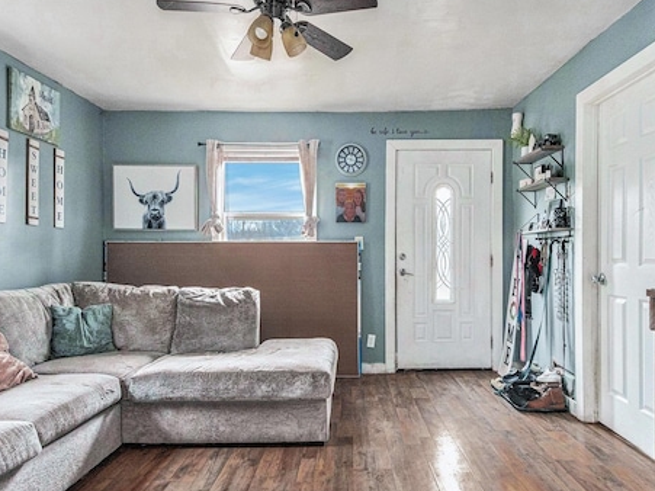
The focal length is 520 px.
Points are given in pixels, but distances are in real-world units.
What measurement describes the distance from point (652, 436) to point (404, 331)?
7.84 feet

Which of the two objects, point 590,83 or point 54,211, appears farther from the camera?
point 54,211

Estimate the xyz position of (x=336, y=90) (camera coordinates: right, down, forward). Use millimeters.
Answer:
(75, -1274, 4308)

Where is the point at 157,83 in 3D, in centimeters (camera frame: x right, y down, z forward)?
(-133, -128, 416)

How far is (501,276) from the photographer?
4835 mm

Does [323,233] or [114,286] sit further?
[323,233]

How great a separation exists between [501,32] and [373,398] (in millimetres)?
2749

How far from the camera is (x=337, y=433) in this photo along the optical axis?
3307mm

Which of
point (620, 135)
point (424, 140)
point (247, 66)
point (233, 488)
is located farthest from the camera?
point (424, 140)

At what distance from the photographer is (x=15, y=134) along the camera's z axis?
12.0 ft

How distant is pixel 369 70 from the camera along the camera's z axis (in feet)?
12.5

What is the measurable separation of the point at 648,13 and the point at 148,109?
4.04m

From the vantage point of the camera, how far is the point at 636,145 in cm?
296

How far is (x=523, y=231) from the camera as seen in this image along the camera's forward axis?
14.5ft

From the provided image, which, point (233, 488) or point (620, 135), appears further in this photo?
point (620, 135)

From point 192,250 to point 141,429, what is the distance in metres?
1.95

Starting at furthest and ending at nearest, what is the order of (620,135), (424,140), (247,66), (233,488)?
(424,140)
(247,66)
(620,135)
(233,488)

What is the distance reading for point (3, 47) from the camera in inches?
136

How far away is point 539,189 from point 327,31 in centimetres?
218

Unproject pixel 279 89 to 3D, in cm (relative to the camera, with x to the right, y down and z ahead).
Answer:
(-39, -127, 428)

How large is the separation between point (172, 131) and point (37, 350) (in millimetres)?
2425

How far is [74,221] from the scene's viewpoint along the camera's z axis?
4516mm

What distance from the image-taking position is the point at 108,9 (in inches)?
114
